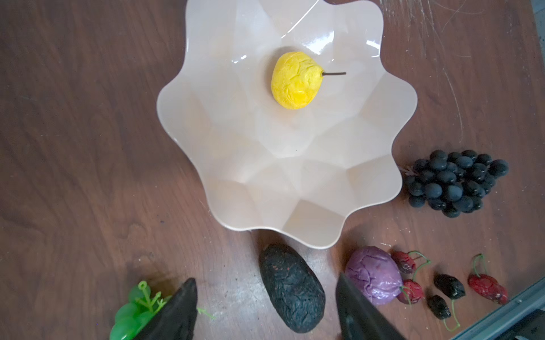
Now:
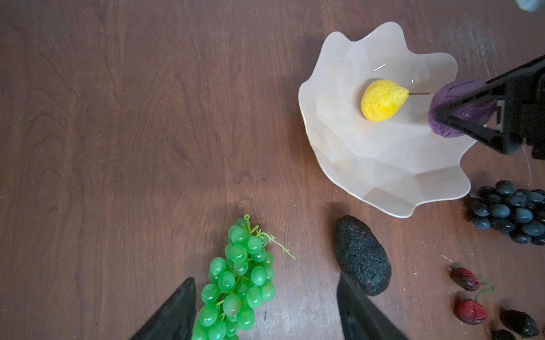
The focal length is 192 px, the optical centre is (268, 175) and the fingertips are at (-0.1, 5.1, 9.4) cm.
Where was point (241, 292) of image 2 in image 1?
out of view
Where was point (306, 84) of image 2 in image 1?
[170, 89]
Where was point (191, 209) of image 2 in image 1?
[63, 293]
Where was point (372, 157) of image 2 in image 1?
[298, 156]
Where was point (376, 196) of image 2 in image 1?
[301, 217]
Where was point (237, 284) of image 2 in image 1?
out of view
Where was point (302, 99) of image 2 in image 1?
[166, 117]
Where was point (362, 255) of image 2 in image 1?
[289, 297]
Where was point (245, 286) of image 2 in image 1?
out of view
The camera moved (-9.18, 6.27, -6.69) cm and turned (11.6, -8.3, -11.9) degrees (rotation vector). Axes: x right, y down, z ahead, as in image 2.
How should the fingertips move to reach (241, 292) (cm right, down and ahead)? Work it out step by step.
In image 1: out of view, so can't triangulate
Depth ≈ 20.8 cm
Right of the camera ≈ -2.9 cm
Down from the camera ≈ 11.8 cm
Offset = (right, down, depth) - fingertips = (-2.9, 11.8, 20.8) - (-0.1, 5.1, 9.4) = (-2.8, 6.7, 11.4) cm
Between the fingers? no
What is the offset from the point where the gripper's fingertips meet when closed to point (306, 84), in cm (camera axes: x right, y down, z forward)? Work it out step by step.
In image 1: (170, 89)
Lens distortion: small
Without the rotation = (170, 89) rotated by (-11.6, 8.3, 11.9) degrees = (222, 122)
Parallax in x = 222 - 306 = -84 px
Pixels from centre = 222 - 268 = -46 px
Depth = (focal length * move right - pixels from centre * move ahead) / parallax = (192 * (-9.18) - (-46) * (-6.69)) / (-84) = (-1762.56 - 307.74) / (-84) = -2070.3 / (-84) = 24.6 cm
Right of the camera ≈ 4.9 cm
Down from the camera ≈ -11.0 cm
Offset = (right, down, depth) - fingertips = (4.9, -11.0, 24.6) - (-0.1, 5.1, 9.4) = (5.0, -16.1, 15.2) cm
Between the fingers? no
